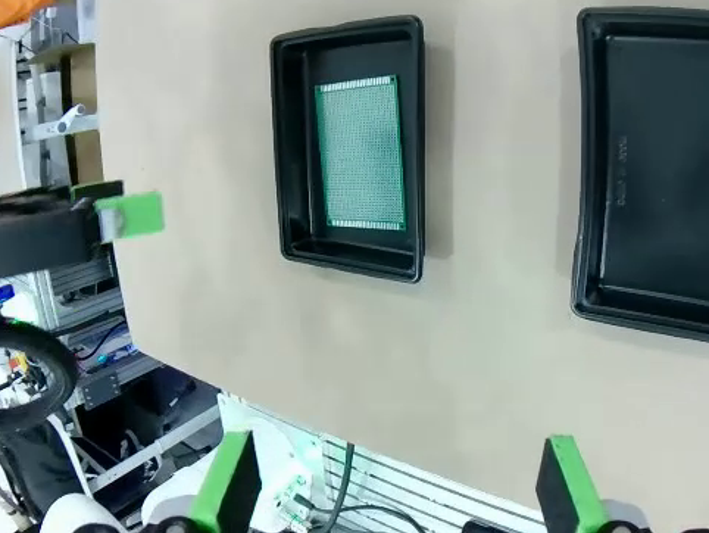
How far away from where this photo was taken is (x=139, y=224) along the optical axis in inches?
10.51

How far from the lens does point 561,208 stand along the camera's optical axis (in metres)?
0.331

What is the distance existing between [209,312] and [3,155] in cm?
125.8

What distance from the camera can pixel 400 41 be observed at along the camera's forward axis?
367 mm

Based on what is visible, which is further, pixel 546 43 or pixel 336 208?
pixel 336 208

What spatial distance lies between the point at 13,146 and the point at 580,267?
1548mm

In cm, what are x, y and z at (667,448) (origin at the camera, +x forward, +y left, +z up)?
(31.8, -22.6, -13.0)

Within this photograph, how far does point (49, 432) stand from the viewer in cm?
153.9

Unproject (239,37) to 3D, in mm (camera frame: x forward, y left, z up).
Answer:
(465, 112, 219)

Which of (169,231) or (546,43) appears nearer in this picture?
(546,43)

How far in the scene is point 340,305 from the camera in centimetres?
47.4

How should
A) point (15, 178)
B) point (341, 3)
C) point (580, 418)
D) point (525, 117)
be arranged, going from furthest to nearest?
point (15, 178) → point (341, 3) → point (580, 418) → point (525, 117)

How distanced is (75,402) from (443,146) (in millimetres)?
1682

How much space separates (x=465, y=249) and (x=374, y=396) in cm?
17.6

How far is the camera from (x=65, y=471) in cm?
151.8

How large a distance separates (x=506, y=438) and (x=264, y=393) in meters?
0.292

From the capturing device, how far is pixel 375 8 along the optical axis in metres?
0.373

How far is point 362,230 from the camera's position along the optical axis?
43.5 centimetres

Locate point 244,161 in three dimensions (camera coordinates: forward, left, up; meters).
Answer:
(0.500, 0.107, 0.103)

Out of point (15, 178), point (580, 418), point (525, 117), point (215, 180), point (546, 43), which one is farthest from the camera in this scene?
point (15, 178)

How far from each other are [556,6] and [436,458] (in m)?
0.383

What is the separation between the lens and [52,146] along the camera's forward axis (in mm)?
1902

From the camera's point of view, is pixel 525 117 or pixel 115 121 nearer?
pixel 525 117
